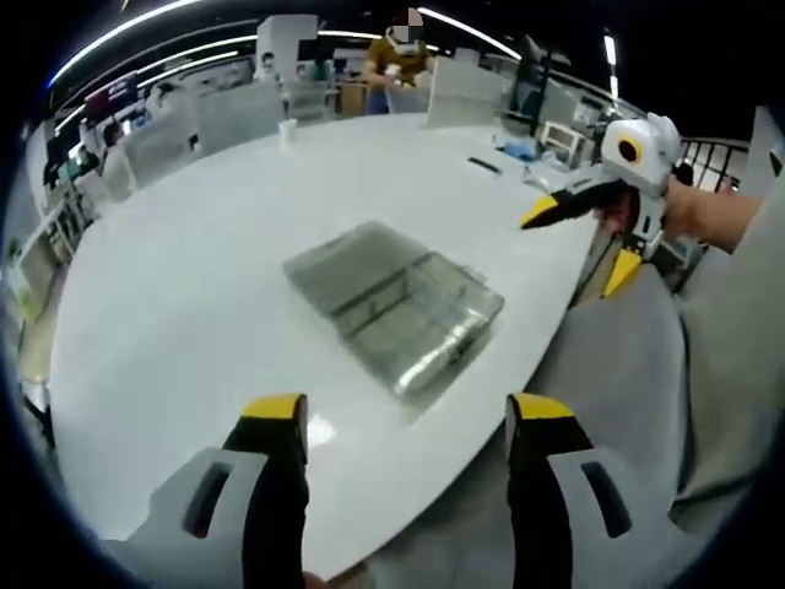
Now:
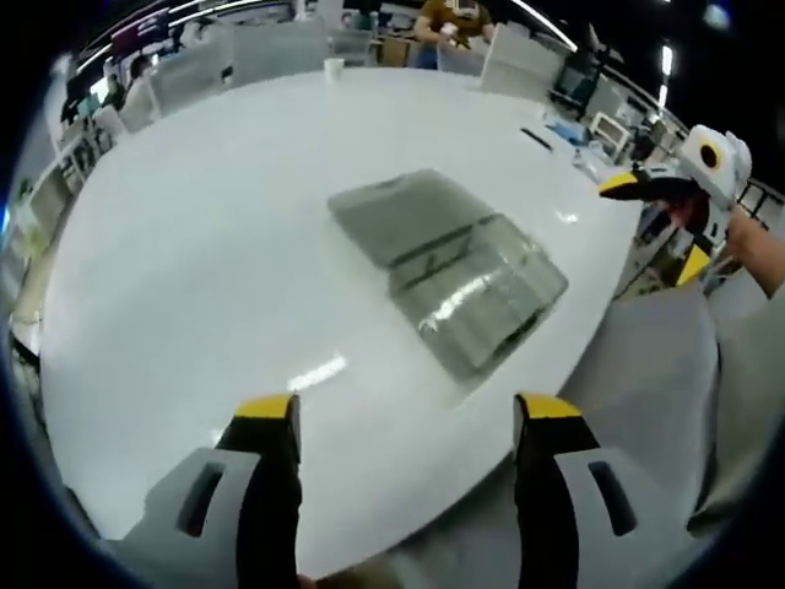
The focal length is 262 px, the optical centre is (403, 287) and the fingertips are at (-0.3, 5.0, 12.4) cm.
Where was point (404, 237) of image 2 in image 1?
[348, 288]
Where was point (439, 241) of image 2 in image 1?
[377, 287]
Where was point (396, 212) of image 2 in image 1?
[342, 267]
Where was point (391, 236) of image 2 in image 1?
[337, 289]
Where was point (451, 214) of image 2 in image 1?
[390, 260]
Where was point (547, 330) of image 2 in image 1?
[494, 349]
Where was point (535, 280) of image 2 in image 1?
[473, 306]
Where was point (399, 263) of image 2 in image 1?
[342, 311]
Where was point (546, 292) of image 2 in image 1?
[483, 315]
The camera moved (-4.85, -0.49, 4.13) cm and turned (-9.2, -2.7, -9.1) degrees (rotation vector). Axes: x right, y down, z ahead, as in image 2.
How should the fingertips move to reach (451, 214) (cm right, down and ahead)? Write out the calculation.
Same point in image 1: (390, 260)
Lens distortion: small
Without the rotation = (390, 260) rotated by (9.2, 2.7, 9.1) degrees = (410, 216)
Parallax in x = 410 - 451 = -41 px
Pixels from centre = 410 - 403 = 7 px
Depth = (focal length * move right - pixels from centre * move ahead) / parallax = (262 * (-4.85) - 7 * 4.13) / (-41) = (-1270.7 - 28.91) / (-41) = -1299.61 / (-41) = 31.7 cm
Right of the camera ≈ 6.1 cm
Down from the camera ≈ -9.2 cm
Offset = (right, down, depth) - fingertips = (6.1, -9.2, 31.7) - (-0.3, 5.0, 12.4) = (6.4, -14.2, 19.3) cm
Between the fingers? no
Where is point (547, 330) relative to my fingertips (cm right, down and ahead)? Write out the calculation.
Same point in image 1: (494, 349)
Lens distortion: too large to triangulate
Depth by eye ≈ 26.5 cm
Right of the camera ≈ 16.6 cm
Down from the camera ≈ 5.0 cm
Offset = (right, down, depth) - fingertips = (16.6, 5.0, 26.5) - (-0.3, 5.0, 12.4) = (16.9, 0.0, 14.1) cm
Between the fingers? no
